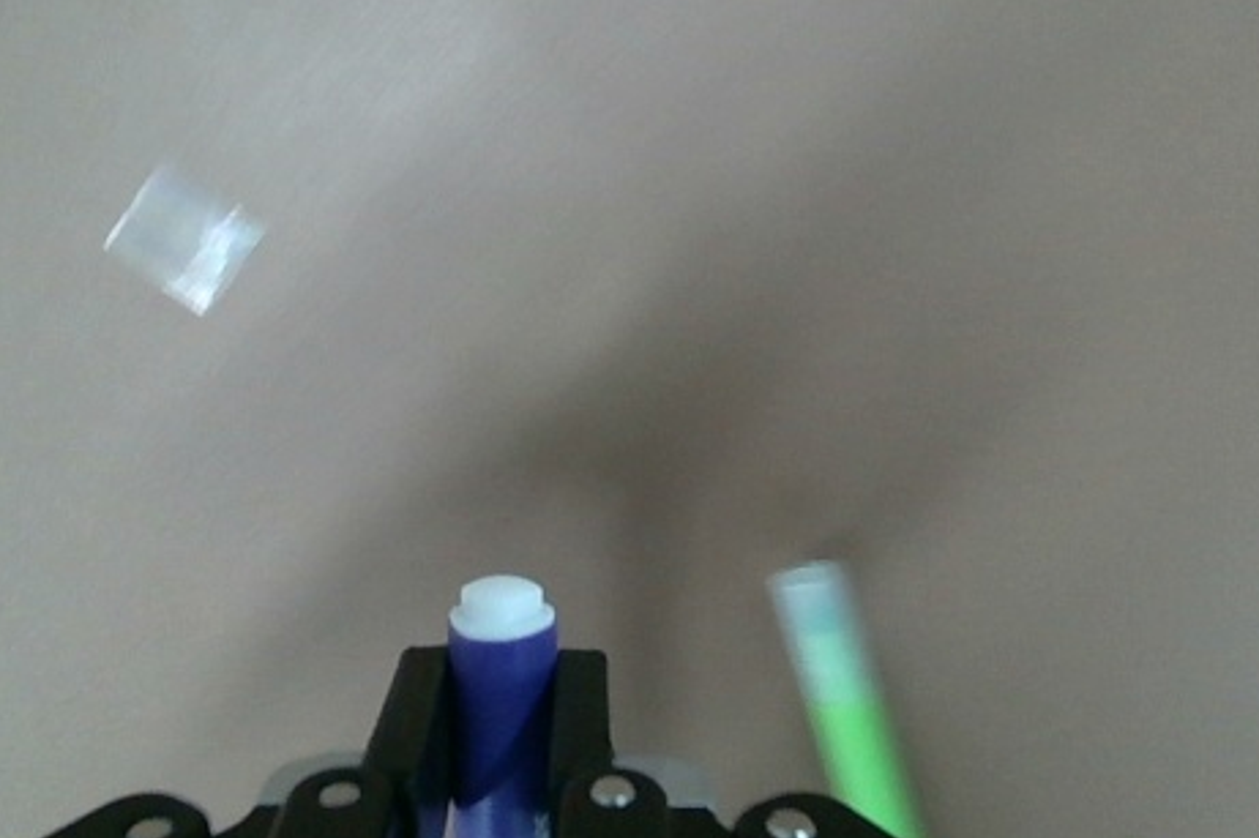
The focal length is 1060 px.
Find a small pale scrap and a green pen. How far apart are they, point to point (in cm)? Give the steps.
Small pale scrap: pixel (178, 233), depth ≈ 23.6 cm
Green pen: pixel (815, 599), depth ≈ 25.7 cm
Offset across the image ≈ 17.1 cm
Depth offset = 25.7 − 23.6 = 2.1 cm
Distance = √(offset across the image² + depth offset²) = √(17.1² + 2.1²) = 17.2 cm
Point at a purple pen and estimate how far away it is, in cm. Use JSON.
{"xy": [498, 626], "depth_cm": 14.9}
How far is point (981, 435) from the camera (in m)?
0.254
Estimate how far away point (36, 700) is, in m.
0.249
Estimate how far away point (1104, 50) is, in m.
0.244
